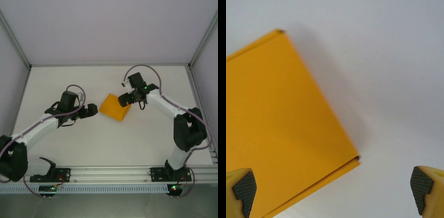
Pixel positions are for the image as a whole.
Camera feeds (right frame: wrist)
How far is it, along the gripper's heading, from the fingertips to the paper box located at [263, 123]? It's 69 millimeters.
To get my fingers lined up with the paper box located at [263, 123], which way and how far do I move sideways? Around 63 millimeters left.
